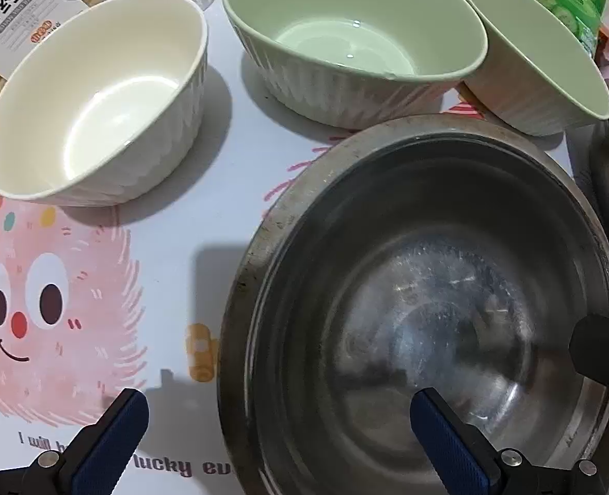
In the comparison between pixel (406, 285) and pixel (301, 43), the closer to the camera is pixel (406, 285).
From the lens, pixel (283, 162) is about 14 cm away.
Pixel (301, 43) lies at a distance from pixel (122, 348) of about 19 cm.
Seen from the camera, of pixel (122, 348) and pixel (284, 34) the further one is pixel (284, 34).
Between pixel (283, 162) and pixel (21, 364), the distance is 17 cm.
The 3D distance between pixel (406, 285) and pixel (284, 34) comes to 16 cm.
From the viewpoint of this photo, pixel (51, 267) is 12 cm away.
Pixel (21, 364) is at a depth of 11 cm.
